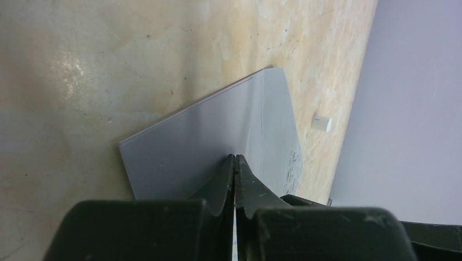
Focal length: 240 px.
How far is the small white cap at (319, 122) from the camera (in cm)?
29.1
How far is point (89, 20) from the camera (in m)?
0.068
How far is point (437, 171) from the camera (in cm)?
58.1
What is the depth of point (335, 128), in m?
0.479
